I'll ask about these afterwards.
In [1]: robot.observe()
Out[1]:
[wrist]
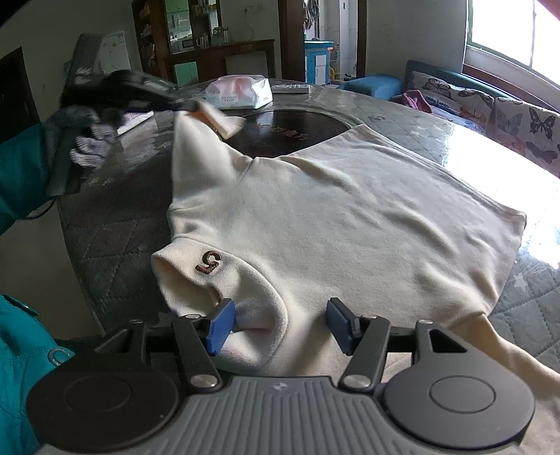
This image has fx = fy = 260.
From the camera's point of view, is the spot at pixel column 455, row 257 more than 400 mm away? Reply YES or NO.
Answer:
NO.
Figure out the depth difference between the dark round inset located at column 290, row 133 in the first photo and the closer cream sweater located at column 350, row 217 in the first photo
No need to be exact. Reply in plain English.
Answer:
Roughly 161 mm farther from the camera.
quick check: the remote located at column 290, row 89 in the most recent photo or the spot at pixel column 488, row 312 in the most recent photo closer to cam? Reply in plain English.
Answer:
The spot at pixel column 488, row 312 in the most recent photo is the nearer one.
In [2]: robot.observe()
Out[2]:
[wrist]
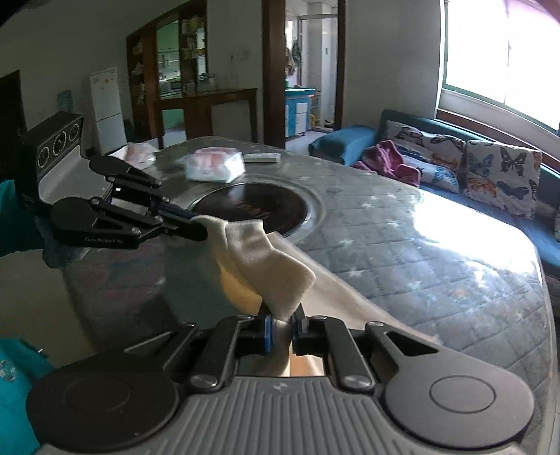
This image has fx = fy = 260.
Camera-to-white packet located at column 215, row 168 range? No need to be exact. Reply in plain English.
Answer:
Roughly 571 mm from the viewpoint.
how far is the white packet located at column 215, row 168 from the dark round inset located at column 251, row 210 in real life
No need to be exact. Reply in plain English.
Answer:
Somewhere around 163 mm.
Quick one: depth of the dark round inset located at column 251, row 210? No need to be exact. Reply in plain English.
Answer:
498 mm from the camera.
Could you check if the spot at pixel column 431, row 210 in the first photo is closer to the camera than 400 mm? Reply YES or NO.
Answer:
YES.
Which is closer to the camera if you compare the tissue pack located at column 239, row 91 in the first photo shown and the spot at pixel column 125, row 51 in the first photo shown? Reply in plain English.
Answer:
the tissue pack located at column 239, row 91 in the first photo shown
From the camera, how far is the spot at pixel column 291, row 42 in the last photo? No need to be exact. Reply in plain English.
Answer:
Around 3103 mm.
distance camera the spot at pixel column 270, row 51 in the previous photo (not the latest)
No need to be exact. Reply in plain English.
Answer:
The camera is 2054 mm from the spot at pixel column 270, row 51 in the previous photo (not the latest).
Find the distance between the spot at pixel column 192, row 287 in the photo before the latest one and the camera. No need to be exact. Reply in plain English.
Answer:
Around 163 mm.
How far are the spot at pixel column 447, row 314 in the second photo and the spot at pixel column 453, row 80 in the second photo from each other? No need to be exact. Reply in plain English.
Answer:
approx 2696 mm
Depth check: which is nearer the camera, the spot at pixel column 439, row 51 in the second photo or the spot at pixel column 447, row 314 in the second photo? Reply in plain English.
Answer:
Going with the spot at pixel column 447, row 314 in the second photo.
